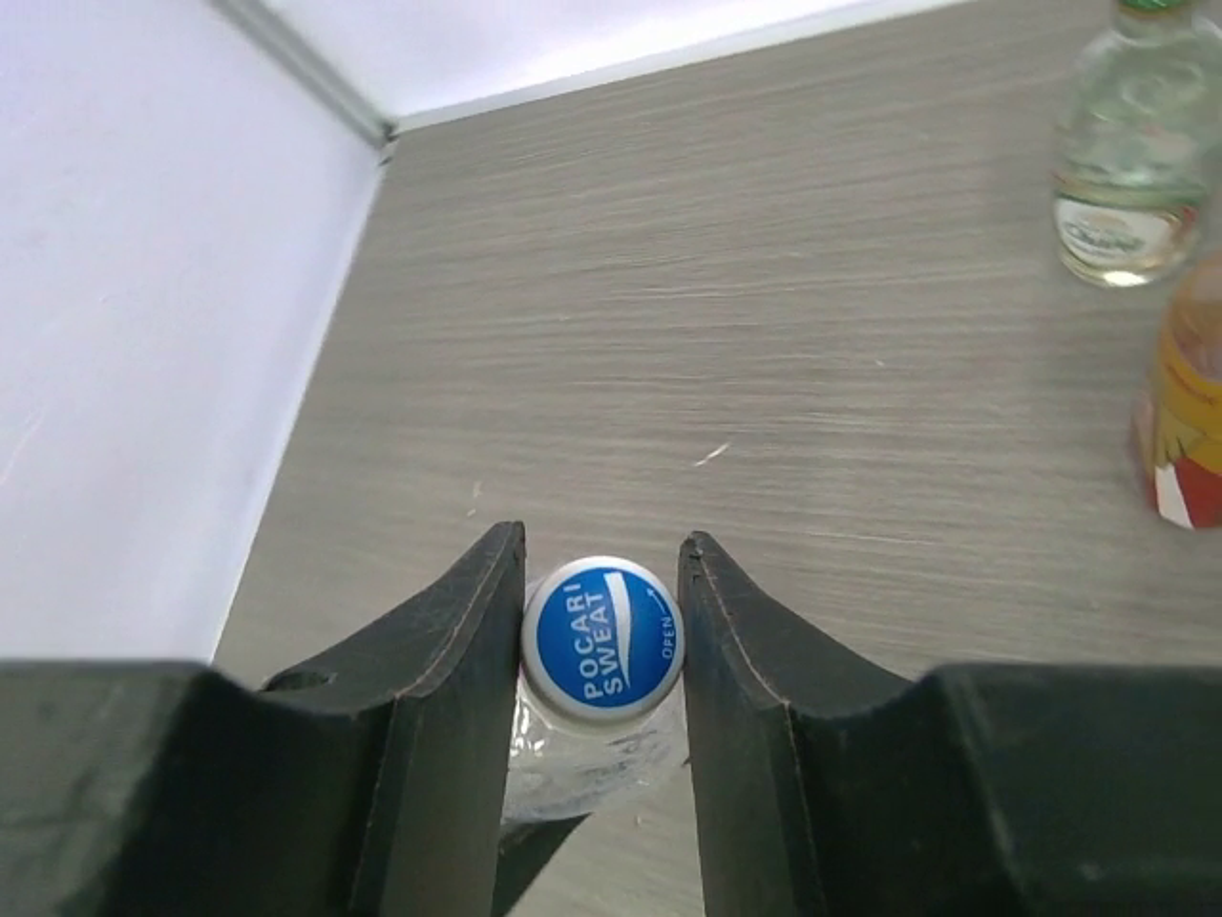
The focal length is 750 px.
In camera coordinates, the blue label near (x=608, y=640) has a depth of 13 centimeters.
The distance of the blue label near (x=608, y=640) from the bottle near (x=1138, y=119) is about 31 centimeters.
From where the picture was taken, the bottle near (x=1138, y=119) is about 29 centimeters away.
